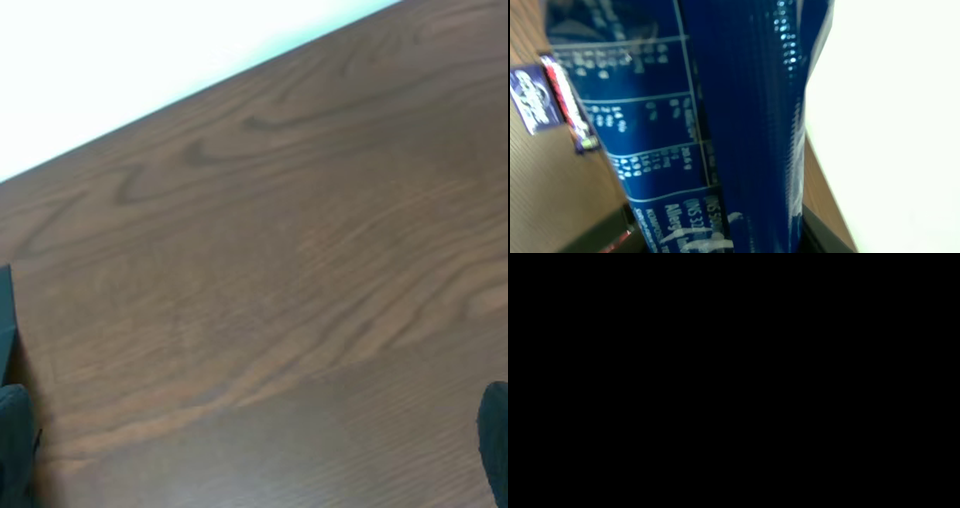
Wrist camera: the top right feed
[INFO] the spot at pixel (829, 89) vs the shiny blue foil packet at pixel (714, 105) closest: the shiny blue foil packet at pixel (714, 105)
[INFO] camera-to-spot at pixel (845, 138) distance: 0.481 m
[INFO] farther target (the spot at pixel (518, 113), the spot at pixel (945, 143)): the spot at pixel (945, 143)
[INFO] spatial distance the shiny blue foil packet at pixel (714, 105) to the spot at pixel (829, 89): 0.433 m
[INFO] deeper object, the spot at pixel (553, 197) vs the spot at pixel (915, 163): the spot at pixel (915, 163)
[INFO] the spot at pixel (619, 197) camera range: 0.370 m
